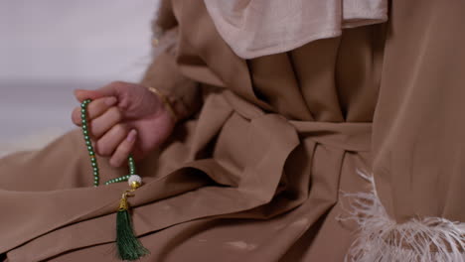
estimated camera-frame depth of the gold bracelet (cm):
92.5
